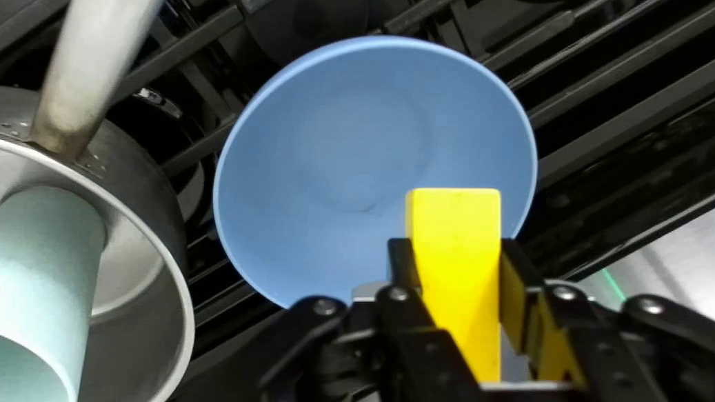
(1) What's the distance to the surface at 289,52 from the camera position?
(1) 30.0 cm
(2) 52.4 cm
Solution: (1) 30.0 cm
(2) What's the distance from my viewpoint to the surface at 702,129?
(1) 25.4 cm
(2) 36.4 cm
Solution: (2) 36.4 cm
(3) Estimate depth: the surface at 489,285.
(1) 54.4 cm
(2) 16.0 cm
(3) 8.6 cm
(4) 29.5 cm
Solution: (2) 16.0 cm
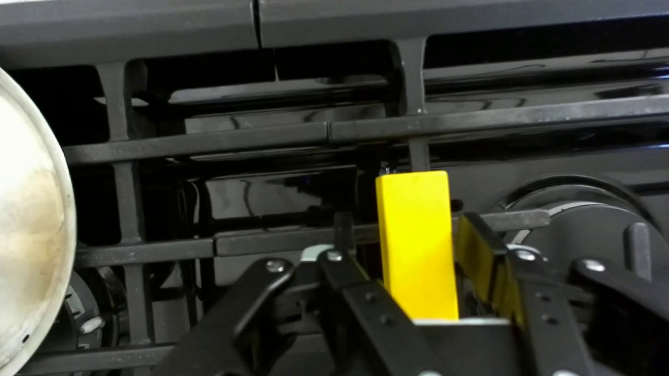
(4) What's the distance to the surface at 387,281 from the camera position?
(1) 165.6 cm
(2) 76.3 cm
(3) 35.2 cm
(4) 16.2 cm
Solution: (4) 16.2 cm
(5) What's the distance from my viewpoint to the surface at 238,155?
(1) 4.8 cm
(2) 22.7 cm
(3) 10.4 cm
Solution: (2) 22.7 cm
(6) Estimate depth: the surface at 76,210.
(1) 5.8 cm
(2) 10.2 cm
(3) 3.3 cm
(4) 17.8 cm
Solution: (4) 17.8 cm
